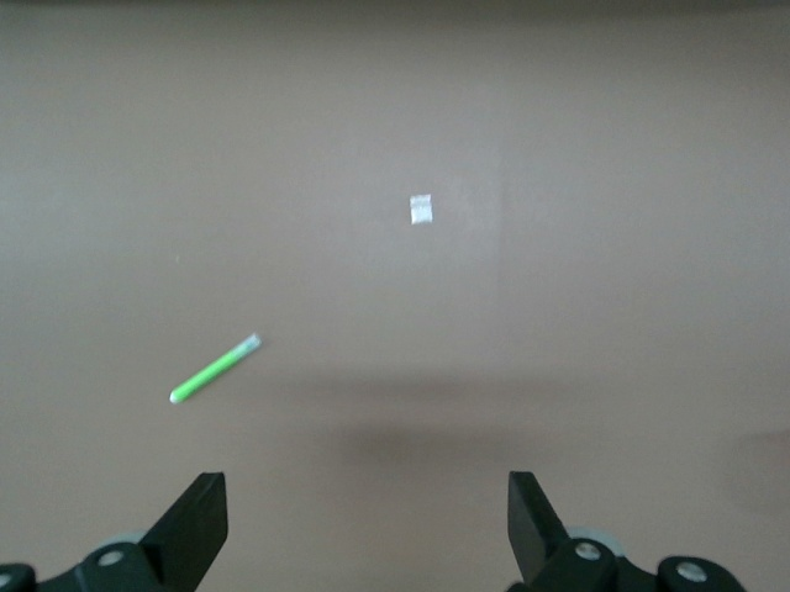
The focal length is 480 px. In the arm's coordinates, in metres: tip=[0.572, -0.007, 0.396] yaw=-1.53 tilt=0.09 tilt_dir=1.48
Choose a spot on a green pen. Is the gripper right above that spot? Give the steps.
Green pen: at (251, 344)
Spot straight below the gripper: (420, 327)
Offset right in the image: about -0.205 m
Offset up in the image: about -0.020 m
Image right, in the arm's axes = (cos(yaw), sin(yaw)) = (cos(-1.53), sin(-1.53)) = (0.041, -0.999)
Image up, in the arm's axes = (-sin(yaw), cos(yaw)) = (0.999, 0.041)
Move = offset right * image right + offset up * image up = -0.205 * (0.041, -0.999) + (-0.020) * (0.999, 0.041) = (-0.028, 0.204) m
Target = tip + move = (0.572, -0.007) + (-0.028, 0.204) = (0.544, 0.197) m
Length of the move = sqrt((-0.028)^2 + 0.204^2) = 0.206 m
Lined up (within 0.02 m)? 0.206 >= 0.02, so no
